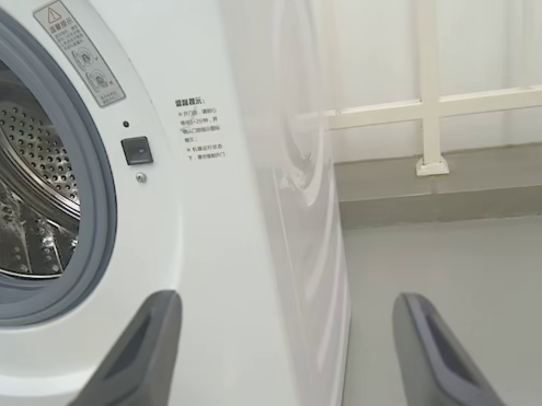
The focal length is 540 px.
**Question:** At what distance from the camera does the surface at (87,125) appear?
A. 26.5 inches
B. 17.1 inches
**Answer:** B.

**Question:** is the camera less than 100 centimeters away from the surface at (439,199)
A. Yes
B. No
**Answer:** B.

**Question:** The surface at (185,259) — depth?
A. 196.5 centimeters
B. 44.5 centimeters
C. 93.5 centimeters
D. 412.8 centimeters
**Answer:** B.

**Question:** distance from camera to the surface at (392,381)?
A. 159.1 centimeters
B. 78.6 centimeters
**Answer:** B.

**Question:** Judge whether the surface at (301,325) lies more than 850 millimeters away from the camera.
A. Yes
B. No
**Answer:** B.

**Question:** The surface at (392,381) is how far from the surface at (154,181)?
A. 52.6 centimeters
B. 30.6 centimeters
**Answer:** A.

